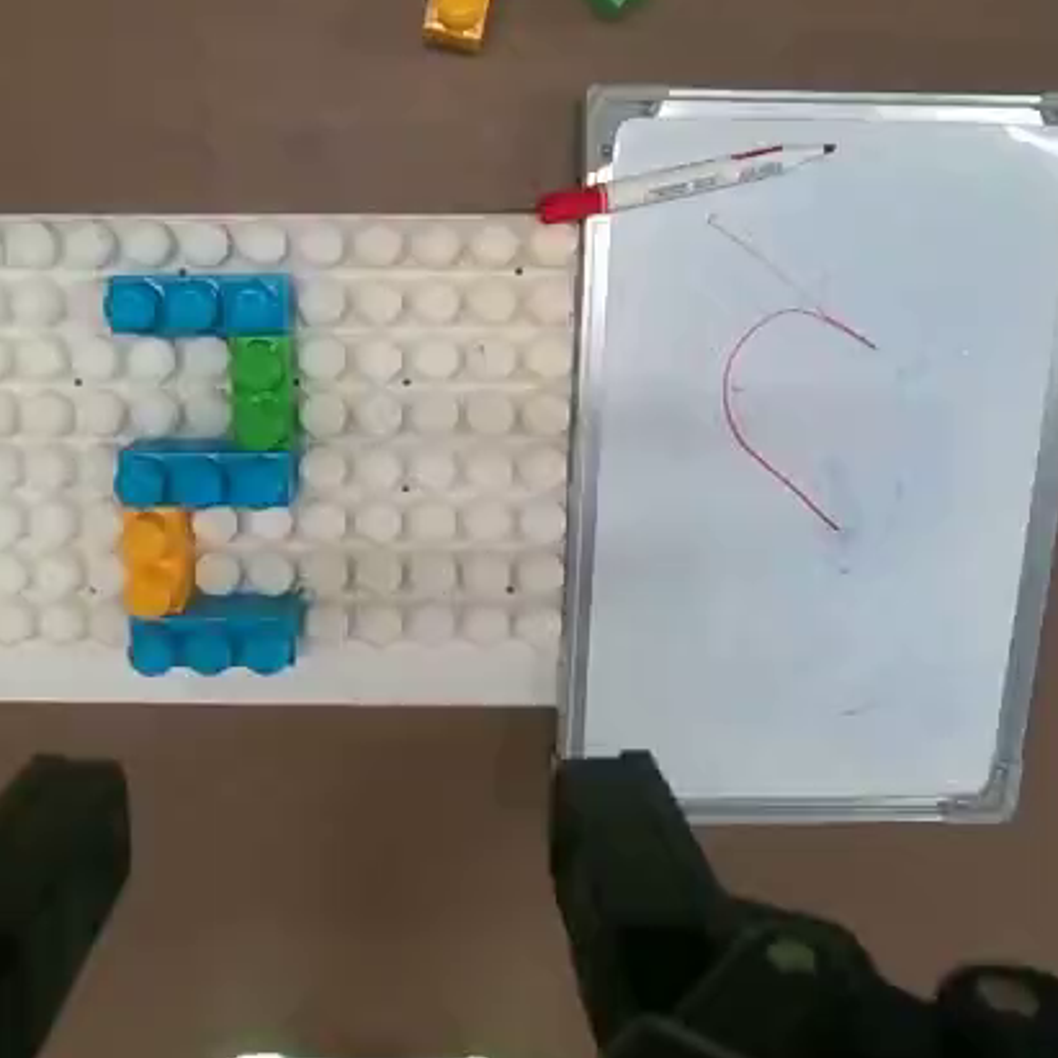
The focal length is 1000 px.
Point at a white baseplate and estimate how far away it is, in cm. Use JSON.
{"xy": [415, 541], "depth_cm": 58.2}
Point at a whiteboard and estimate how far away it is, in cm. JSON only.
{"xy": [804, 552], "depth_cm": 59.1}
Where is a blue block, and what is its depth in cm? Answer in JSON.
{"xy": [176, 307], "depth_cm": 50.8}
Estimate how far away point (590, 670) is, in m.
0.606
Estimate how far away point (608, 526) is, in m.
0.586
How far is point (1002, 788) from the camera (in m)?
0.627
